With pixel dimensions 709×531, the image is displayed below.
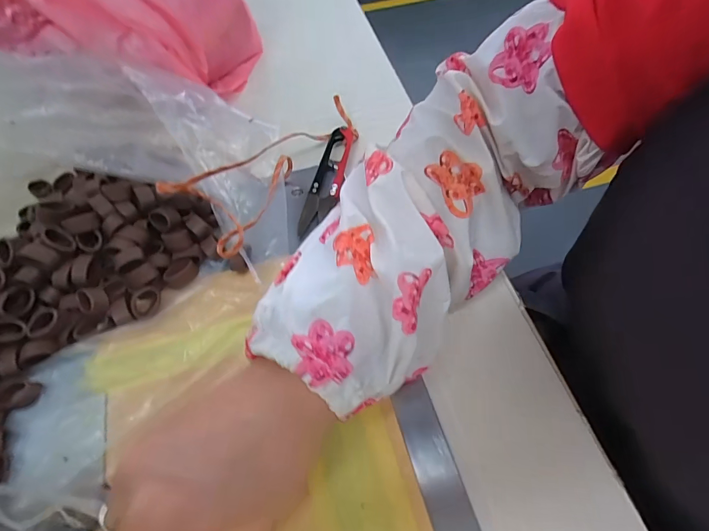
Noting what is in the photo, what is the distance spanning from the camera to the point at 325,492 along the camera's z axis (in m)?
0.192

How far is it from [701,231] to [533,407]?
0.119m

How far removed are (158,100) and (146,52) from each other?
0.199 ft

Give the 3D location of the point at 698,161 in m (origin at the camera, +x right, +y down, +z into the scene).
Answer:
(0.141, -0.043, 0.157)

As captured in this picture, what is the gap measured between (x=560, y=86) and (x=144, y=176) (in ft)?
0.817

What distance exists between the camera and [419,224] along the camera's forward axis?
7.11 inches

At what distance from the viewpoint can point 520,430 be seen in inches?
8.27

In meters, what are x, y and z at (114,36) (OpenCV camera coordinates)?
(-0.176, -0.168, 0.280)

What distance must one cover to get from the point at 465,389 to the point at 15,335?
265 mm

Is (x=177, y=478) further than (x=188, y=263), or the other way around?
(x=188, y=263)

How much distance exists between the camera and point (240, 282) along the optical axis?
0.829 feet

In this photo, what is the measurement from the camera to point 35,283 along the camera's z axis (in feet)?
0.760

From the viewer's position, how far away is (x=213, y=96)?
281mm

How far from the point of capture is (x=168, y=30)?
28.6 centimetres

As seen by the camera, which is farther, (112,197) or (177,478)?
(112,197)

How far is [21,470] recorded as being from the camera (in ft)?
0.667

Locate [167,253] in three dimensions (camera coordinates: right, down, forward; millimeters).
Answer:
(-124, -8, 253)

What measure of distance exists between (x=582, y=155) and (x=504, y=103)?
0.049 meters

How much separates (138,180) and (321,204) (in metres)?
0.123

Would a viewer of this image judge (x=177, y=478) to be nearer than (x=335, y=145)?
Yes

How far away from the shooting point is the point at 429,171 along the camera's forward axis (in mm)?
201

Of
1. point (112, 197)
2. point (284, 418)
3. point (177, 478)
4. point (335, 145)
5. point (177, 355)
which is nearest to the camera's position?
point (177, 478)

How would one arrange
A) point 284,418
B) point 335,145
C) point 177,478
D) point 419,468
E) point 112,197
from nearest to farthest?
point 177,478 < point 284,418 < point 419,468 < point 112,197 < point 335,145
